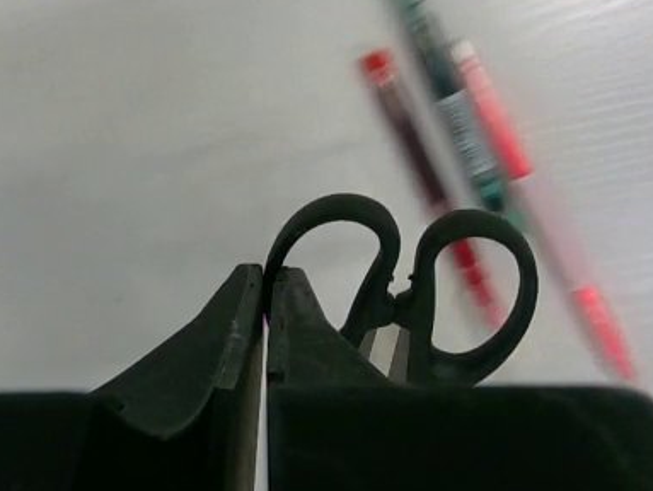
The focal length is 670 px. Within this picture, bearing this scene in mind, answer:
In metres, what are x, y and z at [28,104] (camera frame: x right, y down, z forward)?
(-0.116, -0.055, 0.251)

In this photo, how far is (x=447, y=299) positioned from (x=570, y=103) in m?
0.084

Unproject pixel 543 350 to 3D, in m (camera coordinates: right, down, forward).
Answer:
(0.083, 0.040, 0.264)

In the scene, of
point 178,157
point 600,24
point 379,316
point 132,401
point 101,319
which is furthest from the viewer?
point 101,319

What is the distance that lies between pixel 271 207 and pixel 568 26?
12.2 cm

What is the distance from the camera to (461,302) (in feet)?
0.854

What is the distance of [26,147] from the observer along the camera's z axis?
0.842 ft

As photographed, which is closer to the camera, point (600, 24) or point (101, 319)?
point (600, 24)

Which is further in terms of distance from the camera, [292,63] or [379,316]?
[292,63]

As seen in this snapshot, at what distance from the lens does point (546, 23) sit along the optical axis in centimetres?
22.3

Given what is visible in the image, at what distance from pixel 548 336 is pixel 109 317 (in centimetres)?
17.7

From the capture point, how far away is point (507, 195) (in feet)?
0.794

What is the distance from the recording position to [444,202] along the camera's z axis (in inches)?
9.64

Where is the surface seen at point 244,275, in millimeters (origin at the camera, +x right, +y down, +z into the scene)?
(-17, 6, 135)

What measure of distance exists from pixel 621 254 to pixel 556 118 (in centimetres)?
5.7

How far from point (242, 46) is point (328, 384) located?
0.586 ft

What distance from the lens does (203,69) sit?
239mm

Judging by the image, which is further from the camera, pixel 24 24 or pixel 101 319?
pixel 101 319

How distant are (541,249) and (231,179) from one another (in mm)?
118

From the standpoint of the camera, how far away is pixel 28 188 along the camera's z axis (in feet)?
0.861

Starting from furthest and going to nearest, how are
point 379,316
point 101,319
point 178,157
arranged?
point 101,319, point 178,157, point 379,316

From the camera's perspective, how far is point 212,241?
0.860 feet

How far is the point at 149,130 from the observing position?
249 millimetres
